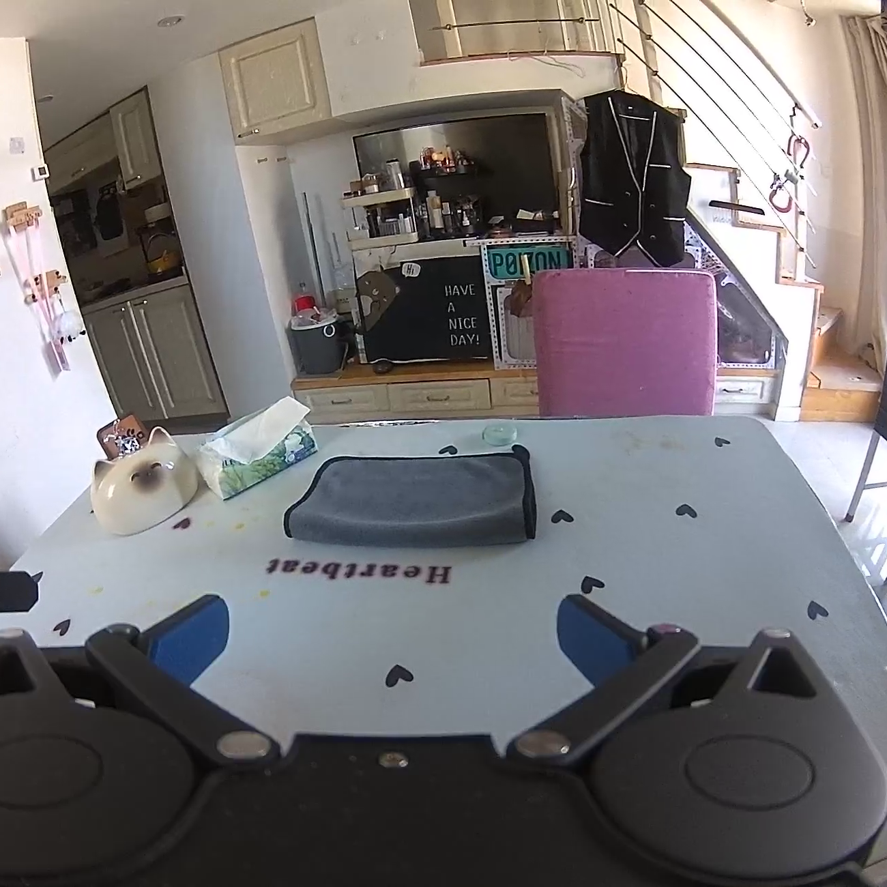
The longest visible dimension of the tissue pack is 0.18 m.
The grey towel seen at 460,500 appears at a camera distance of 0.63 m.
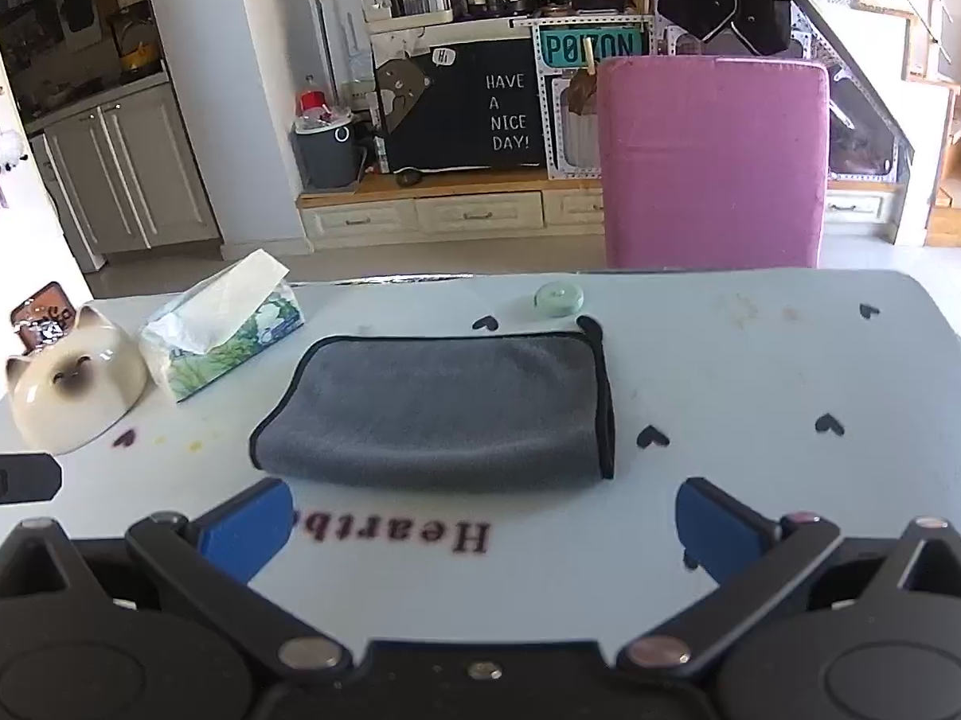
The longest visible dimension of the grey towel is 0.30 m.
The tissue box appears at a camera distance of 0.59 m.
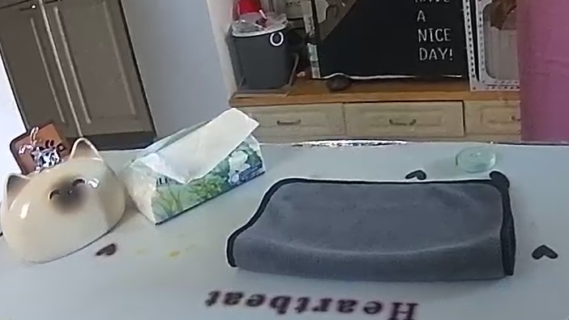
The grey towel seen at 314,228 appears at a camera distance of 0.69 m.
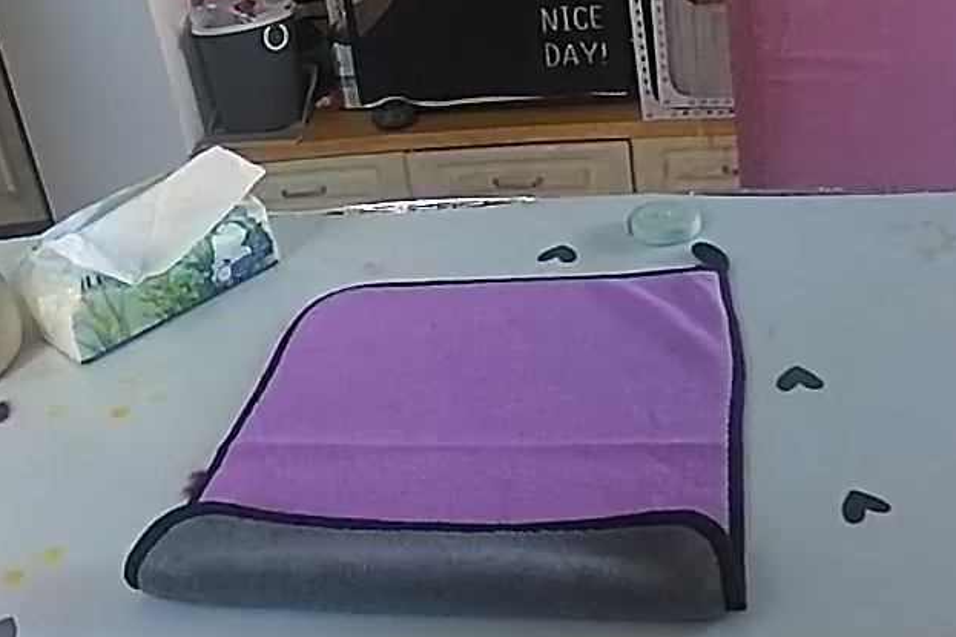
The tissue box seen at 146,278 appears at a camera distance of 0.78 m.
